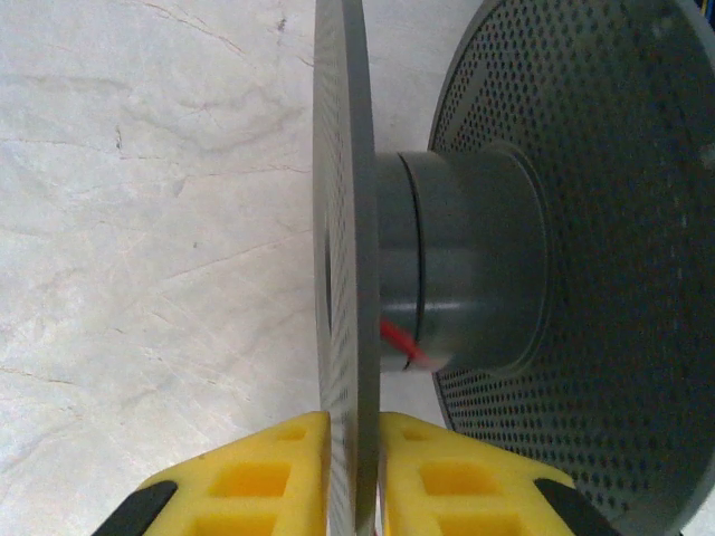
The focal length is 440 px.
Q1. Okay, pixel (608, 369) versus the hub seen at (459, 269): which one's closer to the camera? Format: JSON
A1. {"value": "pixel (608, 369)"}

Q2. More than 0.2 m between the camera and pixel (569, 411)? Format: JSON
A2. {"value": false}

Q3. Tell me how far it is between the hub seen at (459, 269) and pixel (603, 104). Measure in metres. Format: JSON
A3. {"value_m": 0.055}

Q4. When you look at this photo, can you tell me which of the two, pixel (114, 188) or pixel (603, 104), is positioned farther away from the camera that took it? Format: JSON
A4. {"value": "pixel (114, 188)"}

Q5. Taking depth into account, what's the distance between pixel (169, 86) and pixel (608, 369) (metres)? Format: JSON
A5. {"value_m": 0.253}

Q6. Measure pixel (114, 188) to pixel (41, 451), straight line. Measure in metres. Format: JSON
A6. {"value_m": 0.155}

